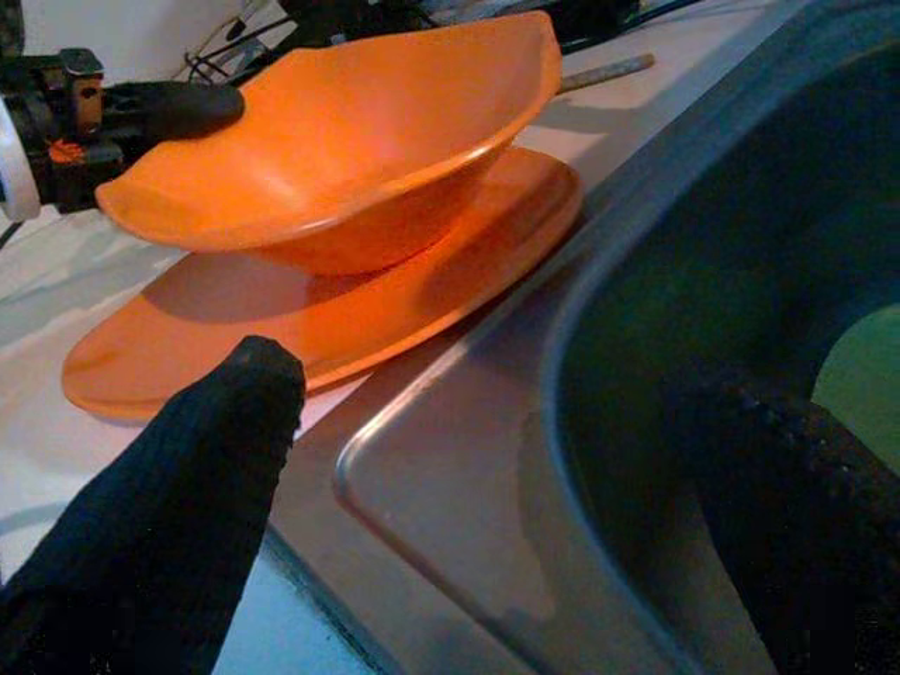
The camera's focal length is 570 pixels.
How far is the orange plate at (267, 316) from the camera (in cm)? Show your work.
True size ≈ 23.5 cm
Endpoints: (64, 384), (575, 215)
Apparent size = √((575 − 64)² + (384 − 215)²) = 538 px
Depth = focal length × true size / apparent size = 570 × 23.5 / 538 = 24.9 cm
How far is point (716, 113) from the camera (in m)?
0.260
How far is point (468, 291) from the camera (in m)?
0.200
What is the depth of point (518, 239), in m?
0.227
